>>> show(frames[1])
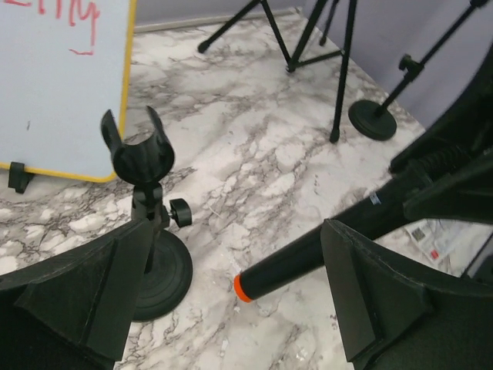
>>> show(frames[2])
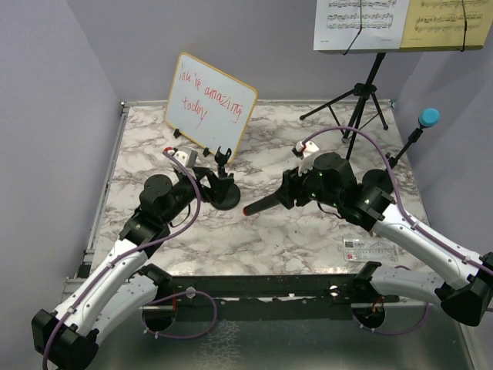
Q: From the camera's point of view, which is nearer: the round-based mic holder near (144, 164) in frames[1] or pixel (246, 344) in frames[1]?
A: the round-based mic holder near (144, 164) in frames[1]
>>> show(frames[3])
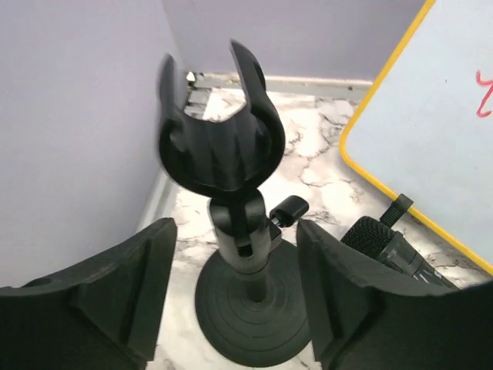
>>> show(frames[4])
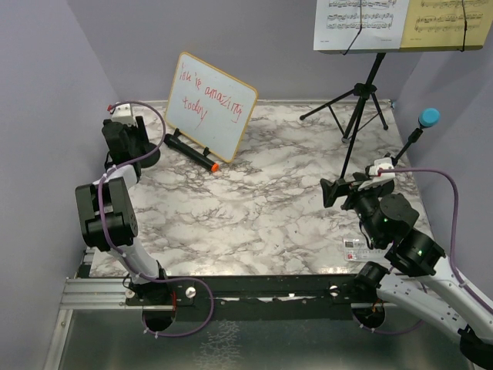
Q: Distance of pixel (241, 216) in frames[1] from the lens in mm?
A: approx. 441 mm
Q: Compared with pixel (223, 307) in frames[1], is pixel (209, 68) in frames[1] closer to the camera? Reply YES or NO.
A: NO
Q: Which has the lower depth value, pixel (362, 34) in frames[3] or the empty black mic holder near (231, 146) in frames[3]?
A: the empty black mic holder near (231, 146) in frames[3]
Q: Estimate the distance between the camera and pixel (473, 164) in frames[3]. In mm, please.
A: approx. 241 mm
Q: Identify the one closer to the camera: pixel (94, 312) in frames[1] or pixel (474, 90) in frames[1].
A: pixel (94, 312) in frames[1]
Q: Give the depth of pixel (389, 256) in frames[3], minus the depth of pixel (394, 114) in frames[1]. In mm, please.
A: -468 mm
